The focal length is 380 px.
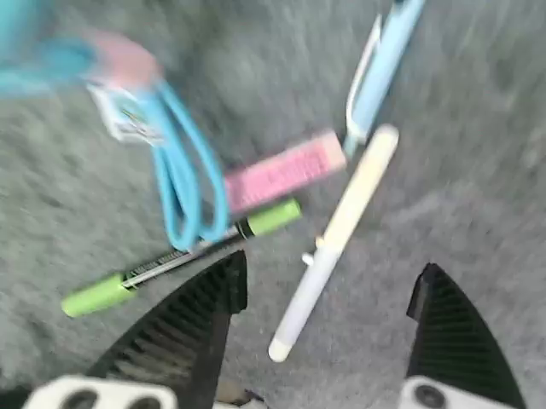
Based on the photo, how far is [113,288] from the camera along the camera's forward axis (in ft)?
0.670

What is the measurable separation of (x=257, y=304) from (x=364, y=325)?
0.063 meters

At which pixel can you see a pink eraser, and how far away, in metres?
(283, 175), 0.176 metres

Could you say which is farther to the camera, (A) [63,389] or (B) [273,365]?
(B) [273,365]

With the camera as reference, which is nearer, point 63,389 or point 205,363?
point 63,389

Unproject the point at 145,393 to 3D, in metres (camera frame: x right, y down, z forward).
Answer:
(-0.025, 0.035, 0.072)

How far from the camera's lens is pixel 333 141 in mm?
169

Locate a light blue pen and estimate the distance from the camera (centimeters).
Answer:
(381, 69), 16.7 centimeters

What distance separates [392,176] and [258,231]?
7.1 cm

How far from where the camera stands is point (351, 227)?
0.190 m

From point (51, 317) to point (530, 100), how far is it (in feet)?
0.896

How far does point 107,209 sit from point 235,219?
65 millimetres

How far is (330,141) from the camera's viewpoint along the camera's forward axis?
0.554ft

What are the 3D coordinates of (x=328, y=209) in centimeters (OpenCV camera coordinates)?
(2.4, 0.2, 19.3)

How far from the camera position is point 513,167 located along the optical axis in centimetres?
18.3

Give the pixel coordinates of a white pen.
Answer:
(334, 234)

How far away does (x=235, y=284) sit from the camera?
0.119 metres

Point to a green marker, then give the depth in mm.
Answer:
(175,265), 205 mm

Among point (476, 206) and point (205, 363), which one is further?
point (476, 206)

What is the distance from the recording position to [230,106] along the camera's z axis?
176 millimetres

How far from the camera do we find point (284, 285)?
211 mm
